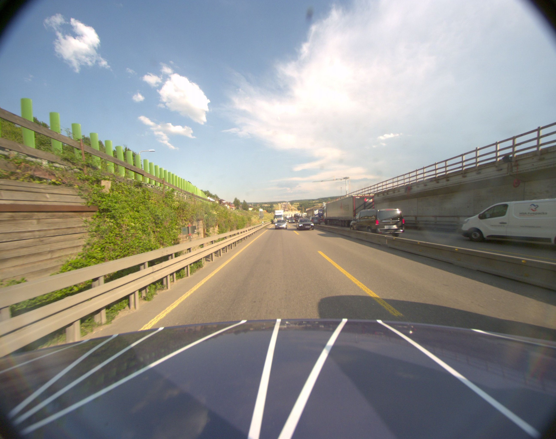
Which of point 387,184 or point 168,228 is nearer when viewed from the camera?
point 168,228

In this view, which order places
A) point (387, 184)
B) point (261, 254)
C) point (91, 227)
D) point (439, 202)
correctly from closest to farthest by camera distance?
point (91, 227) < point (261, 254) < point (439, 202) < point (387, 184)

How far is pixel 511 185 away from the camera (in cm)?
1258

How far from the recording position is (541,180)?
1199 centimetres

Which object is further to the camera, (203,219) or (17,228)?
(203,219)

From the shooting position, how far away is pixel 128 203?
5.17m

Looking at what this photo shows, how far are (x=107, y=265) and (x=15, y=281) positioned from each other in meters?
1.24

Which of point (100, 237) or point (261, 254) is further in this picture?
point (261, 254)

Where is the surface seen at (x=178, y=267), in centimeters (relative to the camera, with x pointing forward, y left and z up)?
(481, 248, -113)

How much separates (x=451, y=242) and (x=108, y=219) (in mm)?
14524

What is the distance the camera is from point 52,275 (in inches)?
130

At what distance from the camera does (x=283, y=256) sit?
8.54 metres

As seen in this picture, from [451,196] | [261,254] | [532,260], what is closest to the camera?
[532,260]

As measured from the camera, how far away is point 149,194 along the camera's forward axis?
6201 millimetres

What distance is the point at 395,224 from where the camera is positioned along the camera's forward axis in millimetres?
11659

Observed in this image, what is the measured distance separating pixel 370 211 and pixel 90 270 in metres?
24.2

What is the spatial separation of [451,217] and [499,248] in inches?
739

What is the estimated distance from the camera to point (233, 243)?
10417 millimetres

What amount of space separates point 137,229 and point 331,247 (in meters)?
8.78

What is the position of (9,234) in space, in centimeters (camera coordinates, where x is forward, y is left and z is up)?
(278, 383, -18)

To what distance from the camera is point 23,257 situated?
2.92 metres

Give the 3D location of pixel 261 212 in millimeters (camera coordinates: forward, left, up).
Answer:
(35680, 3213, 1728)

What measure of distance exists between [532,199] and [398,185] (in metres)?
12.7
